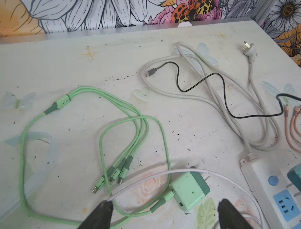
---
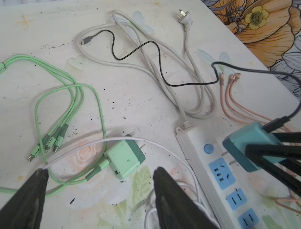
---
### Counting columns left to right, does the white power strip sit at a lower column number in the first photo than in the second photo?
no

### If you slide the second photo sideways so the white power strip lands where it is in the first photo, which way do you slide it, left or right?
right

